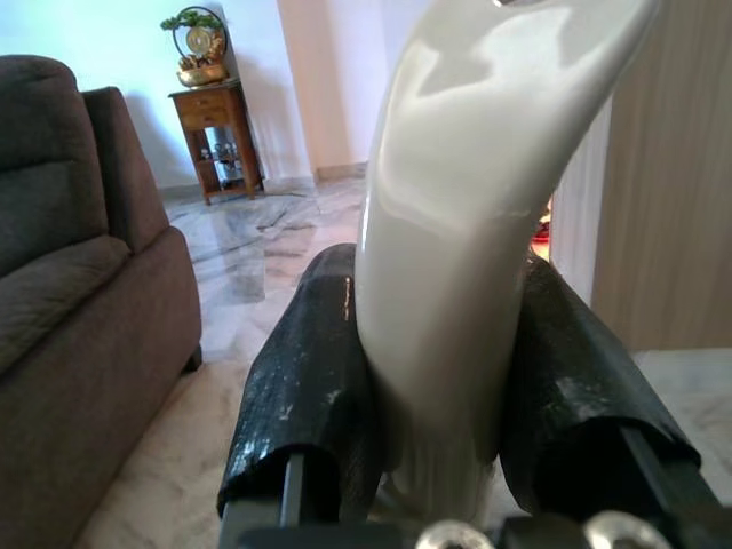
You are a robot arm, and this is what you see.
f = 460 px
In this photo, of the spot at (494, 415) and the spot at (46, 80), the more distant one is the spot at (46, 80).
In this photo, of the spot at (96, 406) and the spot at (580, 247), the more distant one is the spot at (580, 247).
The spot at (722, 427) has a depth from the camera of 97.0 cm.
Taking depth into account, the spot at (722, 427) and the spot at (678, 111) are 66.2 cm apart.
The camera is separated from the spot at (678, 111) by 92.6 cm.
